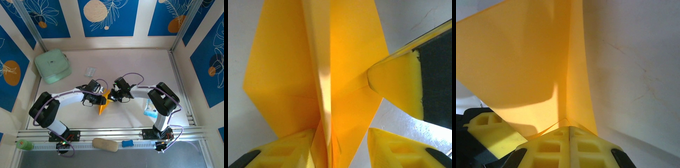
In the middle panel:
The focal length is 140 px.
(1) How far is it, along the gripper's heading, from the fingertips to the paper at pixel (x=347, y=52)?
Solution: Roughly 4 centimetres.
